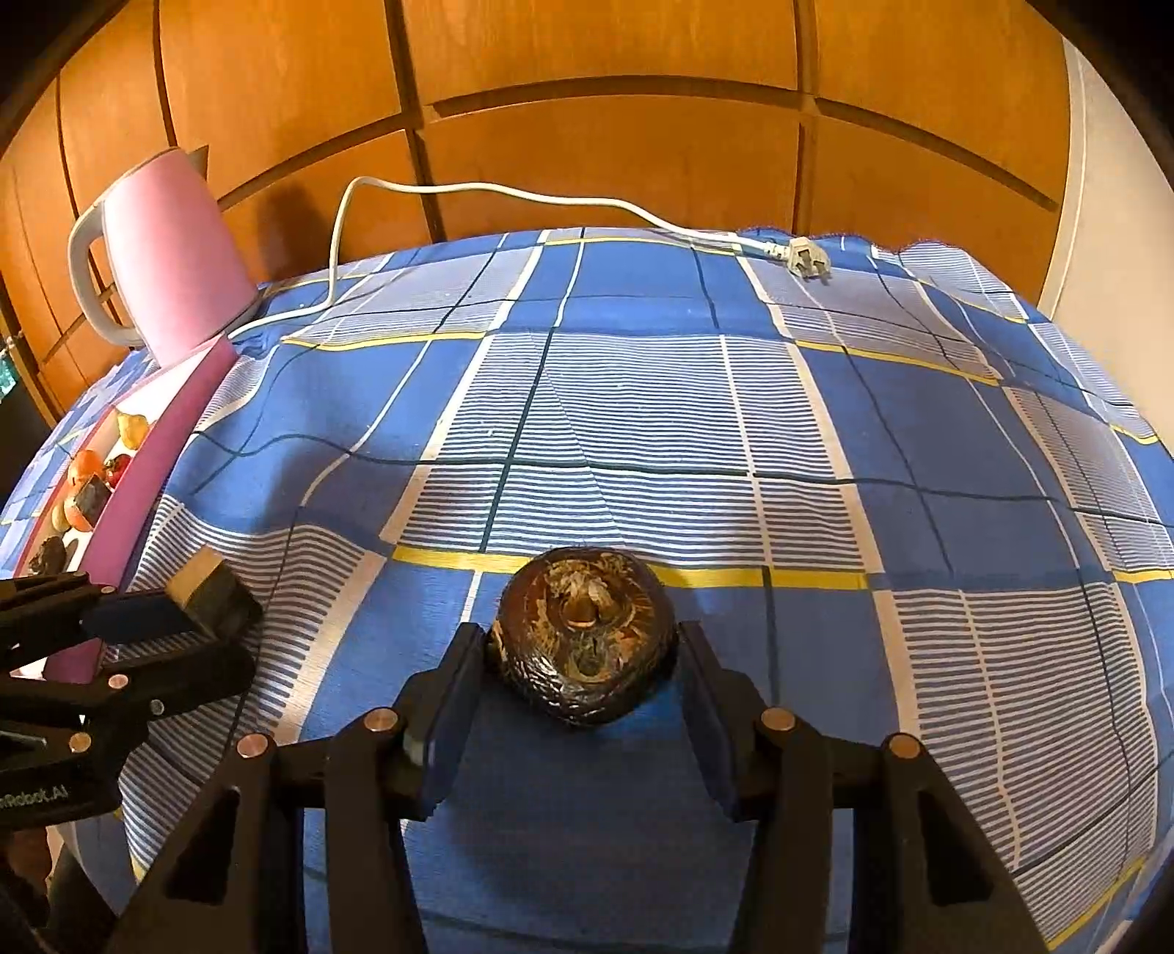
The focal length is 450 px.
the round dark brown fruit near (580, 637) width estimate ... 4.4 centimetres
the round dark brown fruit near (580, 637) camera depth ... 10.1 centimetres
